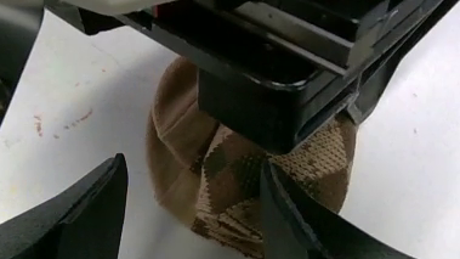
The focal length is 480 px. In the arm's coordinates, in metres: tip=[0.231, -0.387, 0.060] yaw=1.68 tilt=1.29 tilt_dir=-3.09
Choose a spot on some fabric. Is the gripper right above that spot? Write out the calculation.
Fabric: pixel (204, 165)
Spot straight below the gripper: (192, 171)
Gap right in the image ≈ 0.007 m
Gap up in the image ≈ 0.006 m
Image right, in the arm's axes = (cos(yaw), sin(yaw)) = (cos(1.68), sin(1.68)) = (-0.109, 0.994)
Image up, in the arm's axes = (-sin(yaw), cos(yaw)) = (-0.994, -0.109)
Move = gap right × image right + gap up × image up = 0.007 × (-0.109, 0.994) + 0.006 × (-0.994, -0.109) = (-0.007, 0.006) m
New position = tip + move = (0.231, -0.387) + (-0.007, 0.006) = (0.224, -0.381) m
Distance to move = √((-0.007)² + 0.006²) = 0.009 m
Lined up (within 0.02 m)? 0.009 < 0.02, so yes
